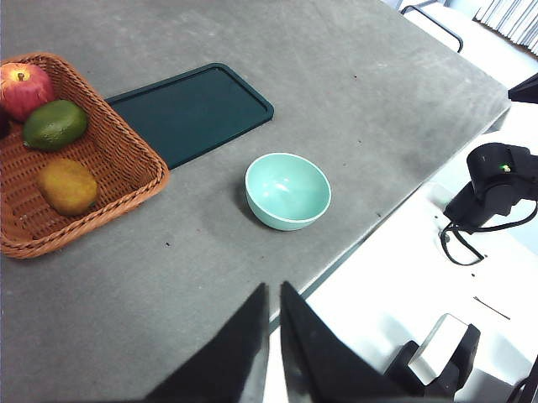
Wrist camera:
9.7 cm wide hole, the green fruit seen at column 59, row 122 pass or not Yes
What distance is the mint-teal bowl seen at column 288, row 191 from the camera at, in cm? The depth of the mint-teal bowl seen at column 288, row 191 is 56.6 cm.
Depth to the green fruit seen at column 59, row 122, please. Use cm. The camera is separated from the green fruit seen at column 59, row 122 by 47.9 cm.
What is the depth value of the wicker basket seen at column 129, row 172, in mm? The depth of the wicker basket seen at column 129, row 172 is 498 mm.
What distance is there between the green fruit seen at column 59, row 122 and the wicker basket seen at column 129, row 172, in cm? The distance separating the green fruit seen at column 59, row 122 and the wicker basket seen at column 129, row 172 is roughly 10.3 cm.
